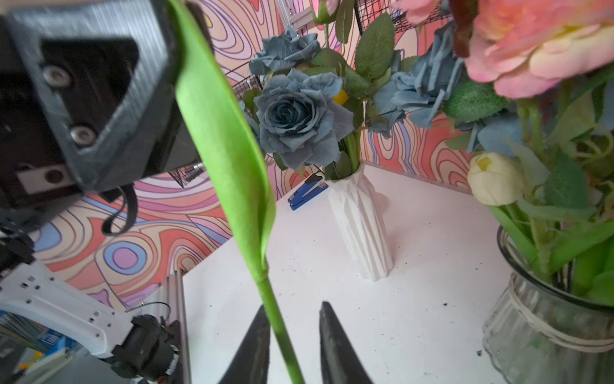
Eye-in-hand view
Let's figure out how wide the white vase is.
7.7 centimeters
